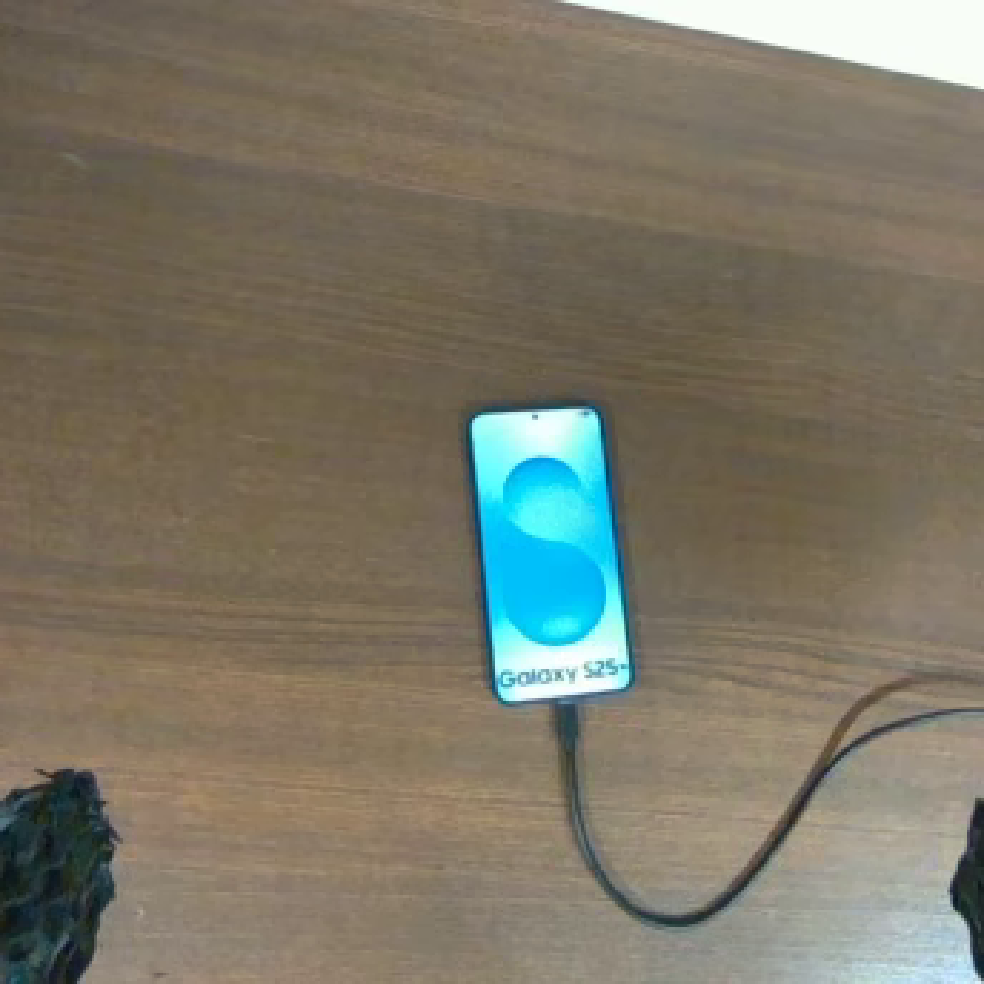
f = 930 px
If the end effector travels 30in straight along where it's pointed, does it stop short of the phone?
no
